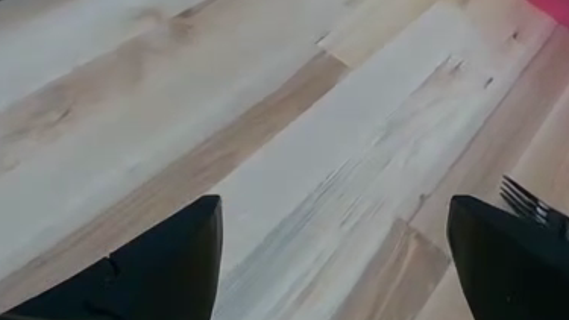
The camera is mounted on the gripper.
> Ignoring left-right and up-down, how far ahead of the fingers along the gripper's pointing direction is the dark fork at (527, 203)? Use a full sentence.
Depth-wise, along the approach, the dark fork at (527, 203) lies in front of the fingers by 18.4cm.
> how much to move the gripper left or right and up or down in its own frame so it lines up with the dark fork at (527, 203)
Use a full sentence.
Aligning the claw with the dark fork at (527, 203) in the tool frame takes 14.0cm right and 9.5cm down.
